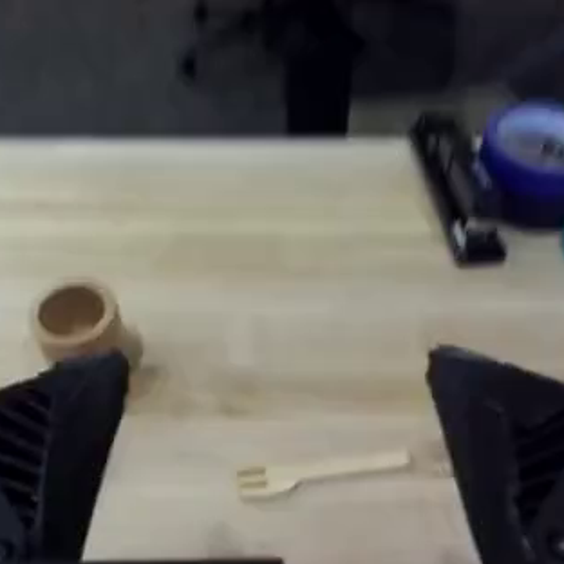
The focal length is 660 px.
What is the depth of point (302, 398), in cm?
46.2
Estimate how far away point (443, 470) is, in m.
0.43
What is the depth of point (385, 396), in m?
0.46
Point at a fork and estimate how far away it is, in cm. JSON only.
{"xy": [268, 481], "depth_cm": 42.2}
